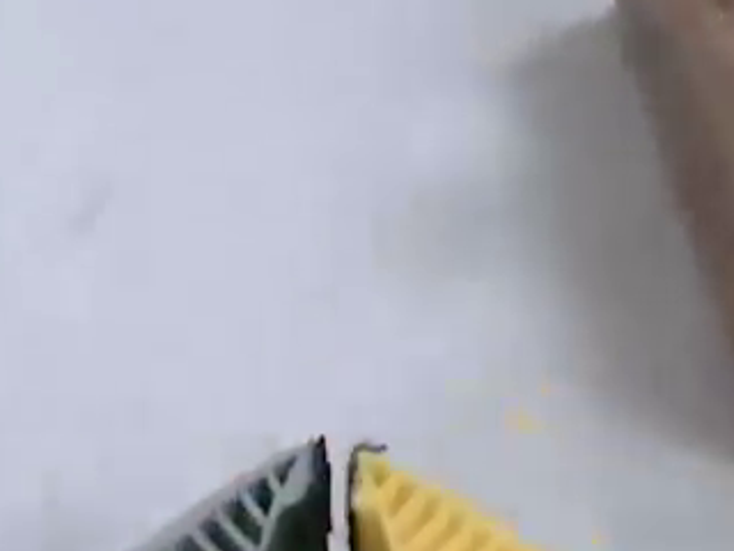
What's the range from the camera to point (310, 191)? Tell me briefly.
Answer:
Point (310, 191) has a depth from the camera of 27.9 cm.
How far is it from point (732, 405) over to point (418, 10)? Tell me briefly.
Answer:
Point (732, 405) and point (418, 10) sit about 16.6 cm from each other.
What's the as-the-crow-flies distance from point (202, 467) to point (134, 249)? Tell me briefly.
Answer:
As the crow flies, point (202, 467) to point (134, 249) is 7.1 cm.
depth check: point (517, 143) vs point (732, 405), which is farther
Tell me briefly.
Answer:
For point (517, 143) versus point (732, 405), the deeper object is point (517, 143).
